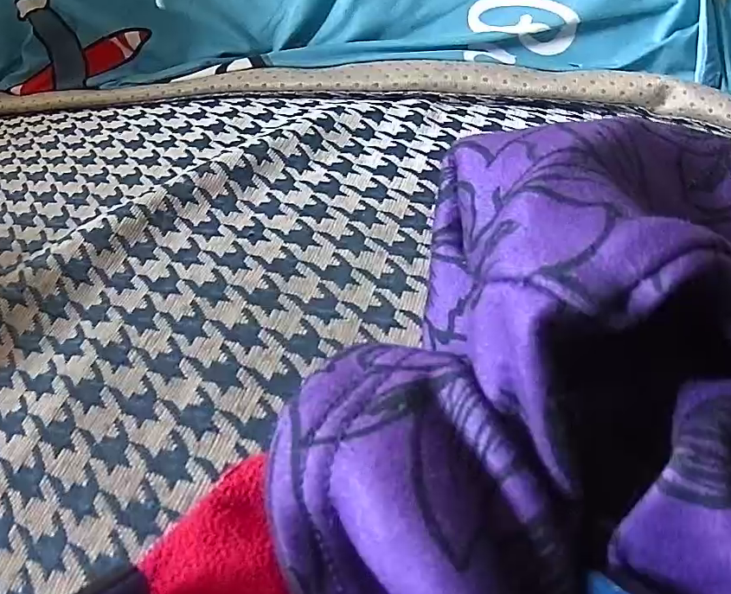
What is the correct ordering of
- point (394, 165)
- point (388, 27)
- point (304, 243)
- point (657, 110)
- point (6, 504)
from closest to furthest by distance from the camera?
point (6, 504) → point (304, 243) → point (394, 165) → point (657, 110) → point (388, 27)

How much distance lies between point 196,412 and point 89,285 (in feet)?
0.34

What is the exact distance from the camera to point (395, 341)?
0.807 ft

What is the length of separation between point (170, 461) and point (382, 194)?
17.7 centimetres

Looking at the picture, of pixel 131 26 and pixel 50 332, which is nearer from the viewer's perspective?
pixel 50 332

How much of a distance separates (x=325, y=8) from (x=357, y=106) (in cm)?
10.7

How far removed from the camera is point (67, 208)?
0.34 metres

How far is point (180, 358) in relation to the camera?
243 millimetres

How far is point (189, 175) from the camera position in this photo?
33.5 centimetres

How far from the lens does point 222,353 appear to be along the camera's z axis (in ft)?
0.80

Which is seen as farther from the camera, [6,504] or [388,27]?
[388,27]

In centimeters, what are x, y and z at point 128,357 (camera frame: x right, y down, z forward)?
(-9.4, 2.2, 24.4)

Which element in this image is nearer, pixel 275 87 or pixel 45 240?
pixel 45 240

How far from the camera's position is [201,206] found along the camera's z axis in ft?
1.06

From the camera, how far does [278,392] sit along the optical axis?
0.743 feet

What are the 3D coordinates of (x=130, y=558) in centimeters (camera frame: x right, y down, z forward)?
(-7.1, 7.6, 17.2)

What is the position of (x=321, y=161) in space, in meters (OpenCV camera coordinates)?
(-0.024, -0.076, 0.355)

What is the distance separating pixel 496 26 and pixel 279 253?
0.834 feet

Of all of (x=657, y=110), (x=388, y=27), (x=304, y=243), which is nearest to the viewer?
(x=304, y=243)

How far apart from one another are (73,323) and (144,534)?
12.2cm

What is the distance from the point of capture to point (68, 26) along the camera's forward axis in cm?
48.7

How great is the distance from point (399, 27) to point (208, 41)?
0.15m

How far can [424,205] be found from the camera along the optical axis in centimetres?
31.6
